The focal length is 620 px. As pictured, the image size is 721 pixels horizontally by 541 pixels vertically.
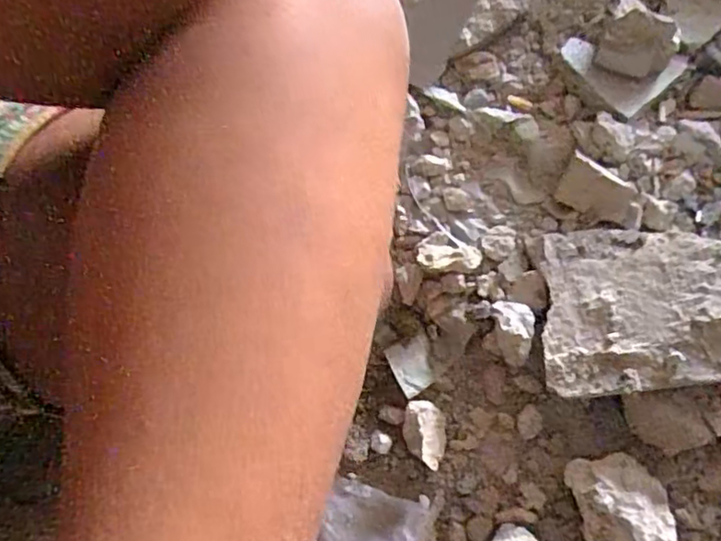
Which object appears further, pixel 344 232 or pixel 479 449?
pixel 479 449

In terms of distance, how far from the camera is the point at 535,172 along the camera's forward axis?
23.98 inches

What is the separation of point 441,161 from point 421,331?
0.17m

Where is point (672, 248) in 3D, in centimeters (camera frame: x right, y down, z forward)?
(28.1, -1.9, 54.1)

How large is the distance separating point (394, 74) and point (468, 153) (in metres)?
0.46

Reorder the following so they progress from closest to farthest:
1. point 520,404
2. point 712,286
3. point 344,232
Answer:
1. point 344,232
2. point 712,286
3. point 520,404

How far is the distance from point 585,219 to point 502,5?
9.71 inches

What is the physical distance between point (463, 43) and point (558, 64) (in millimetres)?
102

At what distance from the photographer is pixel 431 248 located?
59.1cm

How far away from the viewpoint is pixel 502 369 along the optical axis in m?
0.57

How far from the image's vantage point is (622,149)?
23.11 inches

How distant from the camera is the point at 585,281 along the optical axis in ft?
1.79

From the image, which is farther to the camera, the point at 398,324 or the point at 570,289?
the point at 398,324

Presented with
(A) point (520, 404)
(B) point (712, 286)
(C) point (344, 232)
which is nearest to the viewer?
(C) point (344, 232)

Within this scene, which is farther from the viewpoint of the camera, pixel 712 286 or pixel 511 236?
pixel 511 236

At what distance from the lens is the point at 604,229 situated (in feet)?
1.85

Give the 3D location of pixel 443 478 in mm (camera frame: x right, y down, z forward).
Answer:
(77, 192, 569)

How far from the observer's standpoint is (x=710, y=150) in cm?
59.1

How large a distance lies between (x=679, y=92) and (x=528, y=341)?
0.30 meters

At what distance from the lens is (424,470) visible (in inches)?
22.58

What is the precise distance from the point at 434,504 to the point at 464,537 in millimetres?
39

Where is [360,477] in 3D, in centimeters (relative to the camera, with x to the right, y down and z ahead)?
(0.1, 19.2, 57.7)

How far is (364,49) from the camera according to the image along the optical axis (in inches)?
6.73
